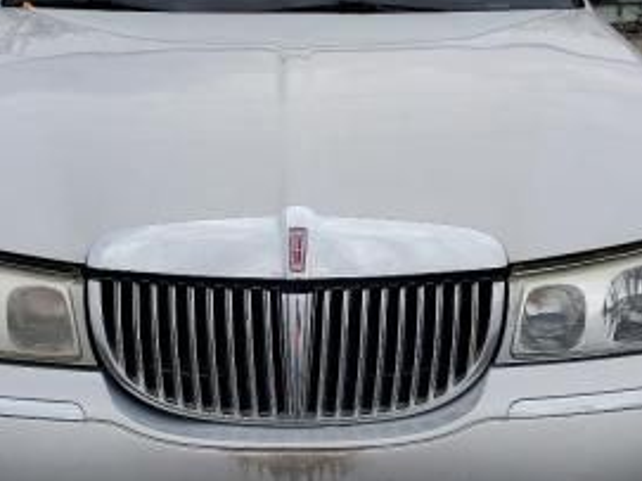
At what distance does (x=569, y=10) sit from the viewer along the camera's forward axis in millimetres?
3260

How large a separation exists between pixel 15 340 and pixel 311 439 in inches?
20.5

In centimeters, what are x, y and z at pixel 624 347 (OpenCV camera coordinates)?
(51, 18, 205)

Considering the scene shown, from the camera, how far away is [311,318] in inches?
75.9

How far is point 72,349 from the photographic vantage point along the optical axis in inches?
77.7

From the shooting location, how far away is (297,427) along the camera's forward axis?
6.42 ft

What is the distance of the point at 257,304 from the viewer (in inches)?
75.8

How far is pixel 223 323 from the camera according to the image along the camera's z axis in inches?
75.9

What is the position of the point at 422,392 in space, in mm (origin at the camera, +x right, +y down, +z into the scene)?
(165, 247, 1982)

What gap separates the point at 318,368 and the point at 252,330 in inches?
4.9

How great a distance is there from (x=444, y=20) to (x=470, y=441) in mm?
1446

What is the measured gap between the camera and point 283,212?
198cm

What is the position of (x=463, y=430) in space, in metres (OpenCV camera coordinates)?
(0.22, 0.30, 1.93)

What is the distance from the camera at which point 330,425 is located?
1966 mm

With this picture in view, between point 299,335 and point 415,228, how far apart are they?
10.3 inches

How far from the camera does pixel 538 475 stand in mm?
1942

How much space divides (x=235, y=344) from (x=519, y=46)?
1.24 m

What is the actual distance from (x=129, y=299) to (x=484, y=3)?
5.46 ft
